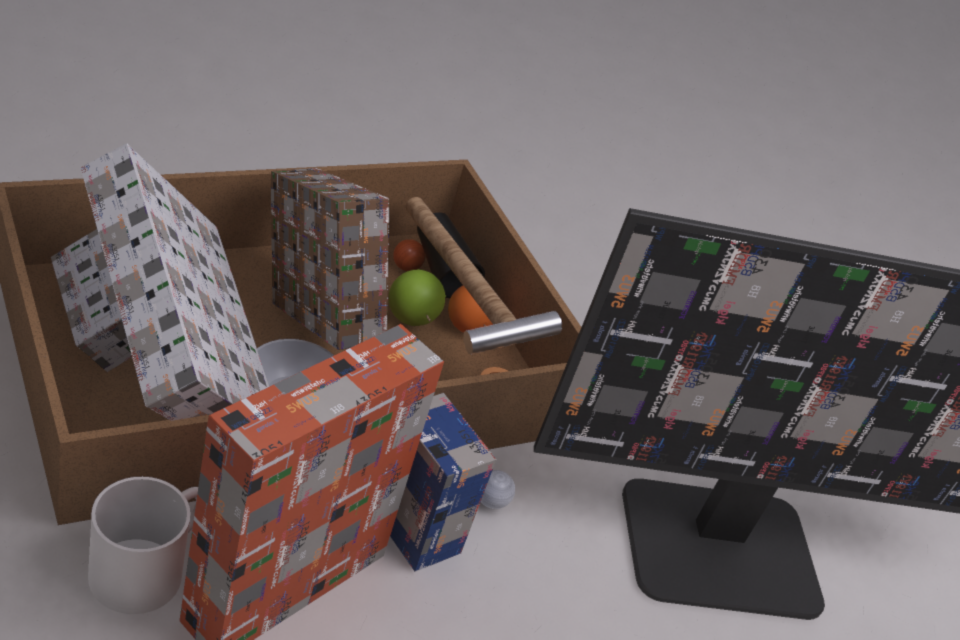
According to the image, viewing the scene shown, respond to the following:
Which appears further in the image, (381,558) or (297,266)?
(297,266)

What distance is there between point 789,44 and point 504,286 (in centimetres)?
122.1

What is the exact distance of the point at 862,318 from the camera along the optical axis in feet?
3.72

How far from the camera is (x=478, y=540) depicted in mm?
1290

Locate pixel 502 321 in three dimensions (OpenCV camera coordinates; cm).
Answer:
(2.5, 0.2, 135.5)

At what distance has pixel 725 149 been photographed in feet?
6.80

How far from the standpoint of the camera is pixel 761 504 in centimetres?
132.6

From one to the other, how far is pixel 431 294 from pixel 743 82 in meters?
1.07

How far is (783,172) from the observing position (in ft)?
6.76

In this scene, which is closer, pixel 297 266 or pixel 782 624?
pixel 782 624

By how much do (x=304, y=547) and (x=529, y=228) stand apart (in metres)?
0.78

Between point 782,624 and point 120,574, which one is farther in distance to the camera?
point 782,624

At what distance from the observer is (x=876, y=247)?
195.0cm

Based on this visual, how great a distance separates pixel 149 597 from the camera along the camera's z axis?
111.3 centimetres

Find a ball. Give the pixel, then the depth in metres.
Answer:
[498,490], 1.301 metres

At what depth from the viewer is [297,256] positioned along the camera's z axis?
4.579 feet

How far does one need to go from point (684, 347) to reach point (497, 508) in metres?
0.30

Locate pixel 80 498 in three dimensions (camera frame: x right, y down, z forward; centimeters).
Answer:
(-38.7, 17.3, 116.2)
